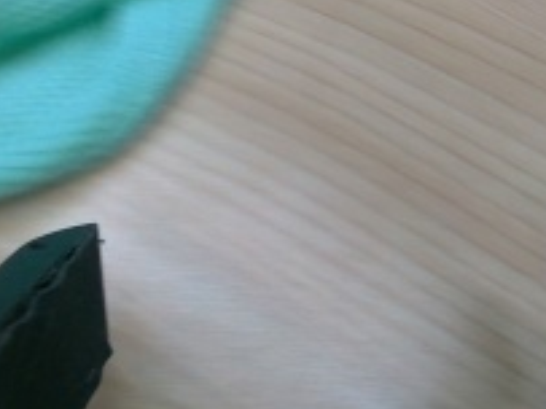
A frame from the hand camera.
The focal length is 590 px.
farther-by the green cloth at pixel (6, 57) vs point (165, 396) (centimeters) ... 2.1
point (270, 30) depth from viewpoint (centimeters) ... 14.0
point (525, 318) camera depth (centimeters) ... 11.4
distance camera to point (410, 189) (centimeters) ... 12.4
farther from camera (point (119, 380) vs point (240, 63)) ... point (240, 63)
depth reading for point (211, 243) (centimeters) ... 11.7
